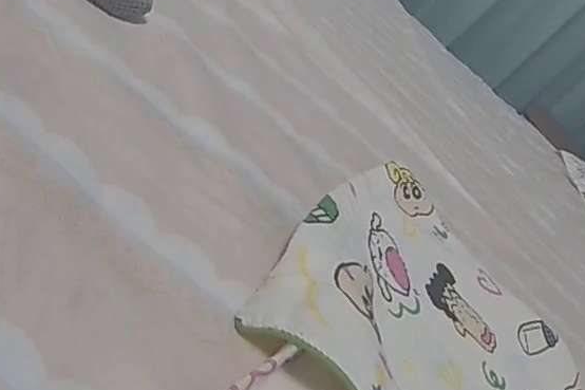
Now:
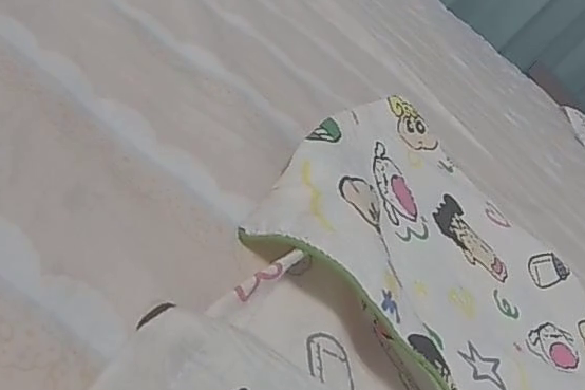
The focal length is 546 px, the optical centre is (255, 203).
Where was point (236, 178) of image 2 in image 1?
[234, 264]
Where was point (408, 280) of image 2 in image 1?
[397, 363]
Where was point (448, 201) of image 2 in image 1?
[441, 270]
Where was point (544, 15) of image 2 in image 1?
[543, 53]
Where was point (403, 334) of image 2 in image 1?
out of view
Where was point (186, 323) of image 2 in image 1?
out of view
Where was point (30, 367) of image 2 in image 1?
out of view
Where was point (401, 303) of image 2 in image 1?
out of view
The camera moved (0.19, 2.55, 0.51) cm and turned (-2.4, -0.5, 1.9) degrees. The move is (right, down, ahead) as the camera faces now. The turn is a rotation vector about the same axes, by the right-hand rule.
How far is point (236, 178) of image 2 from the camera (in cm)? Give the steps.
In image 1: (234, 264)
Lens distortion: small
Corrected for the turn = (234, 264) rotated by (2.4, 0.5, -1.9) degrees = (240, 242)
Shift in y = 242 - 178 = 64 px
Pixels from centre = 242 - 203 = 39 px
Depth = (focal length * move down - pixels from centre * move ahead) / shift = (546 * 2.55 - 39 * 0.51) / 64 = (1392.3 - 19.89) / 64 = 1372.41 / 64 = 21.4 cm
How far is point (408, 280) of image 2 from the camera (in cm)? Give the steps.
In image 1: (397, 363)
Lens distortion: too large to triangulate
Estimated depth: about 24.4 cm
